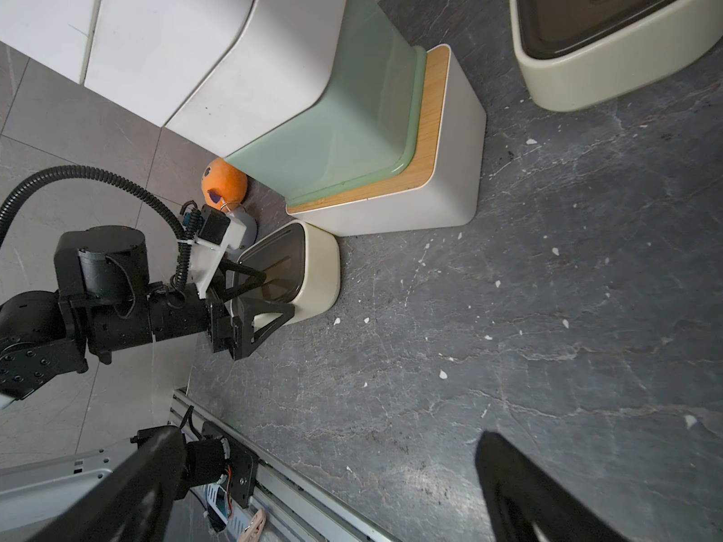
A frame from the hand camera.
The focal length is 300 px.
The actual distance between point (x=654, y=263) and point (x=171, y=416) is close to 882 millimeters.
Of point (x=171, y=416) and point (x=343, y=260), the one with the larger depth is point (x=171, y=416).
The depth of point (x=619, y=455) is 224 millimeters.
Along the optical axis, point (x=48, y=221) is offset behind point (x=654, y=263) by 337 millimeters.
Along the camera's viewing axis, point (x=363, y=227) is 376 millimeters out.
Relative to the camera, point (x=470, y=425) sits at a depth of 284 millimeters.
